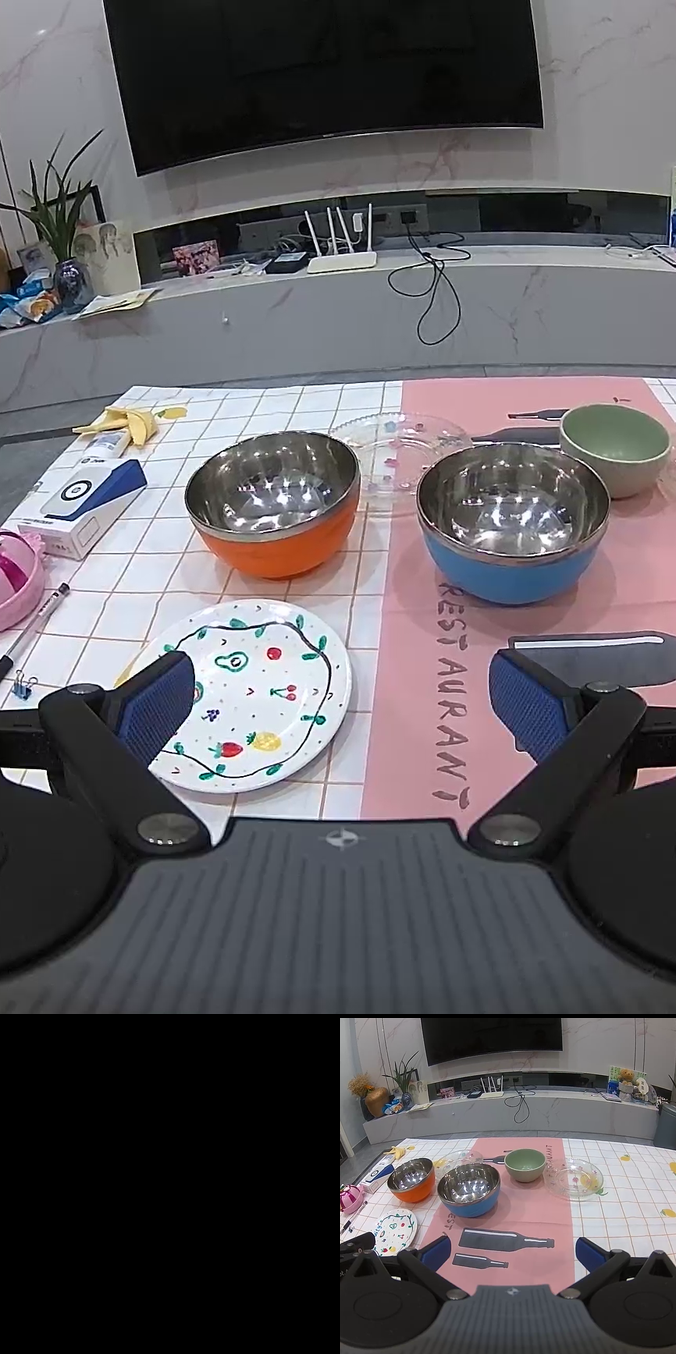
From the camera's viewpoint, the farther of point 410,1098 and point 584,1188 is point 410,1098.
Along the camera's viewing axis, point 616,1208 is 14.5 inches out.
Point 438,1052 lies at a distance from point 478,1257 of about 70.2 inches.
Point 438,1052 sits 53.3 inches from the camera.
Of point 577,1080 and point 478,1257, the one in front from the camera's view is point 478,1257.
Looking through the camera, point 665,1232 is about 11.7 inches away.
